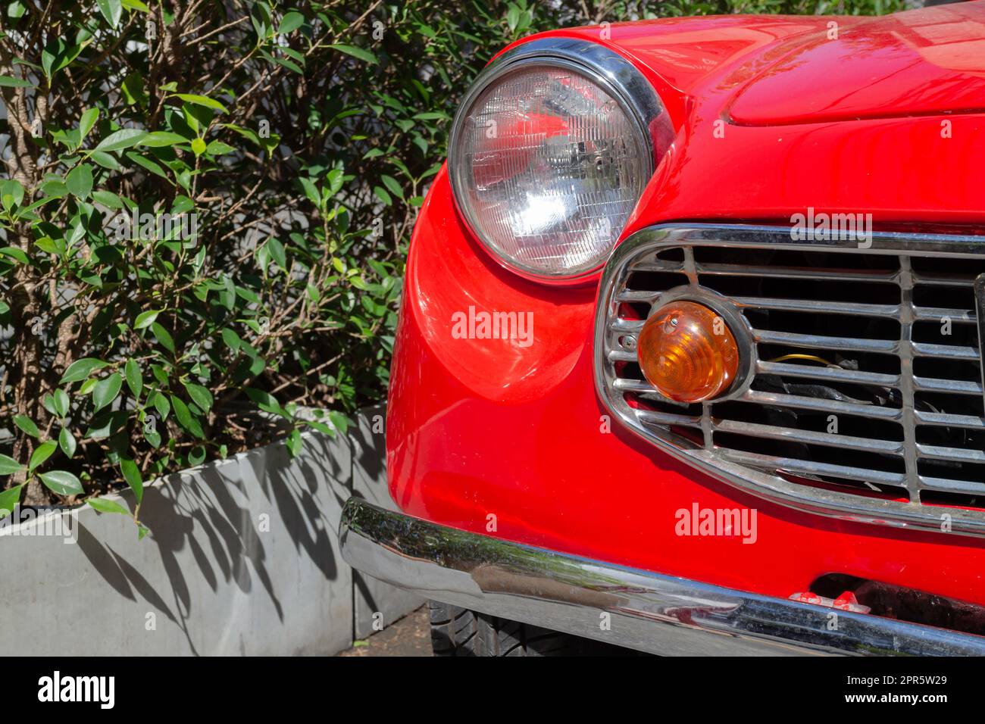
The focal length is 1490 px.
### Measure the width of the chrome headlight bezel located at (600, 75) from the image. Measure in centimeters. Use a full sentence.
The true width of the chrome headlight bezel located at (600, 75) is 19.0 centimeters.

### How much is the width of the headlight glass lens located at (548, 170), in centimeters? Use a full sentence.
The real-world width of the headlight glass lens located at (548, 170) is close to 17.8 centimeters.

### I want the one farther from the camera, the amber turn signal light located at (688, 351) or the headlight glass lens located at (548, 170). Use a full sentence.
Looking at the amber turn signal light located at (688, 351) and the headlight glass lens located at (548, 170), the one further back is the headlight glass lens.

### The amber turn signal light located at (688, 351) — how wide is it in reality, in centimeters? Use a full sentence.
Measured across, the amber turn signal light located at (688, 351) comes to 7.6 centimeters.

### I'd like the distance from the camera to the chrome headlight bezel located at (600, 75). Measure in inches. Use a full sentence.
The distance between the lens and the chrome headlight bezel located at (600, 75) is 46.8 inches.

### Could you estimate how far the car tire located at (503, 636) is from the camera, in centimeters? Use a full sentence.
The distance between the lens and the car tire located at (503, 636) is 133.3 centimeters.

